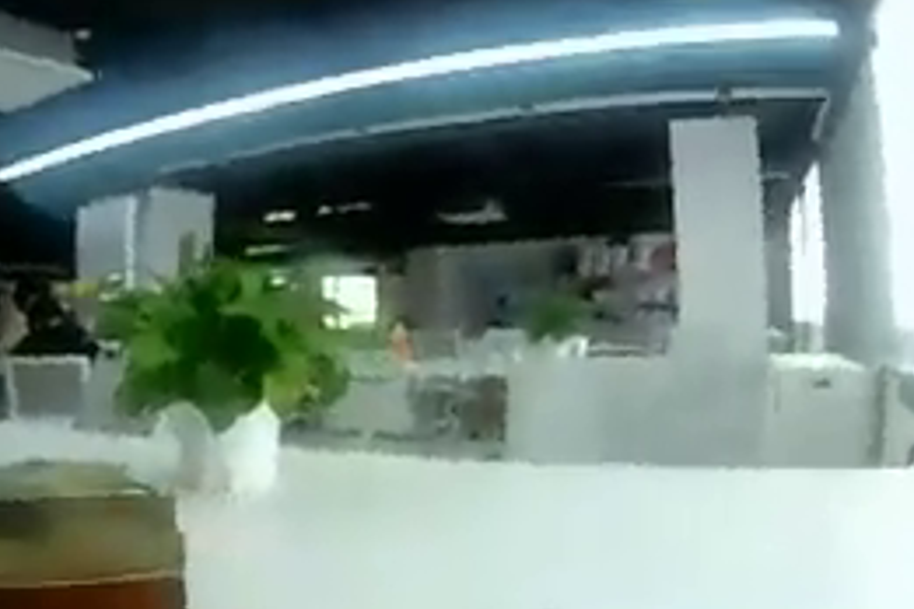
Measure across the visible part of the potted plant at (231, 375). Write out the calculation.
True size ≈ 28.3 cm
Opposite edges: (127, 409), (337, 342)
Size in the image = √((337 − 127)² + (409 − 342)²) = 220 px
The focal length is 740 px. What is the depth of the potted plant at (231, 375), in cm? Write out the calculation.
Distance from the camera = focal length × true size / size in the image = 740 × 28.3 / 220 = 95.2 cm
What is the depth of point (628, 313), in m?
5.685
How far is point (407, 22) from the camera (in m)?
3.689
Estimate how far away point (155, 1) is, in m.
3.264
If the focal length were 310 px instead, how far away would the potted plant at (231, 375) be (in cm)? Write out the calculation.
Distance from the camera = focal length × true size / size in the image = 310 × 28.3 / 220 = 39.9 cm
